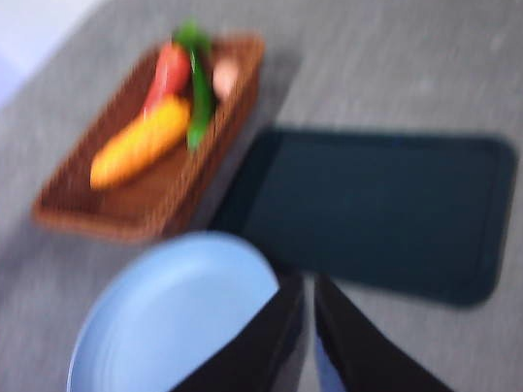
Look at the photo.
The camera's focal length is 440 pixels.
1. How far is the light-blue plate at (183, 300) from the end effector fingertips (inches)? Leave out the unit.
12.6
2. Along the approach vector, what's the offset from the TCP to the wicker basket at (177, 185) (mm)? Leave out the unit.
283
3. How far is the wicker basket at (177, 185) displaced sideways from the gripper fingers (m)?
left by 0.124
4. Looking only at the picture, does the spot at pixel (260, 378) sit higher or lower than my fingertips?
lower
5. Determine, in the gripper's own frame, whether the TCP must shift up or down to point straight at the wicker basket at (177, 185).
down
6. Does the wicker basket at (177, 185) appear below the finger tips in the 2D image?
no
